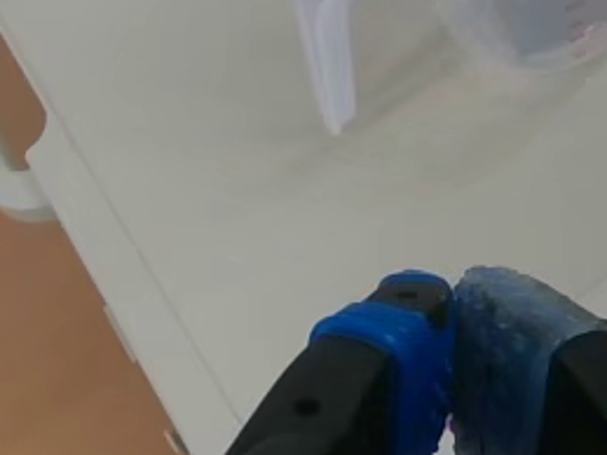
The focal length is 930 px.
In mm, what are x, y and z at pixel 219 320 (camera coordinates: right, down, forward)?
(-31, 35, 350)

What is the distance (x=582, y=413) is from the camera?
9.3cm

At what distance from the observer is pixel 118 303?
36.5cm

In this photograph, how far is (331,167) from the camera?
1.206 ft

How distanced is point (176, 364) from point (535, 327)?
0.253 m

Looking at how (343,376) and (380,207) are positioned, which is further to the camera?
(380,207)

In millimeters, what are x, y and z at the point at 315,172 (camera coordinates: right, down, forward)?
(5, -21, 368)

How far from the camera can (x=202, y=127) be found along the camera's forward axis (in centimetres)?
39.2

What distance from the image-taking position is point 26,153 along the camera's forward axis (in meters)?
0.411

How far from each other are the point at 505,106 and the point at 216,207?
120mm

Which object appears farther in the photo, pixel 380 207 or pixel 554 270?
pixel 380 207

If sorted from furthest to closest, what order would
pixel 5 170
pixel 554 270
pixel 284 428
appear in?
1. pixel 5 170
2. pixel 554 270
3. pixel 284 428

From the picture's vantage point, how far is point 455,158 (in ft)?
1.161

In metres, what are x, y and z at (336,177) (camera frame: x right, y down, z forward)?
(0.013, -0.019, 0.365)

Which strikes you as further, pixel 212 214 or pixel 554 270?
pixel 212 214

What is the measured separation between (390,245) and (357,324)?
23.7cm

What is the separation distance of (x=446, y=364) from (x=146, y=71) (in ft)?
1.034

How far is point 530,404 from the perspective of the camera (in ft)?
0.344

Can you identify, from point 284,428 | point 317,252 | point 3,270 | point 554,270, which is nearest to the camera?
point 284,428

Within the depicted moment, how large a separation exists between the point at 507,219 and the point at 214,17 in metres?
0.166

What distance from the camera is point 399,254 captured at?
0.342 meters

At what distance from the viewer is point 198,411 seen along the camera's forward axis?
336mm

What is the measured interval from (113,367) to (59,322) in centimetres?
5.5
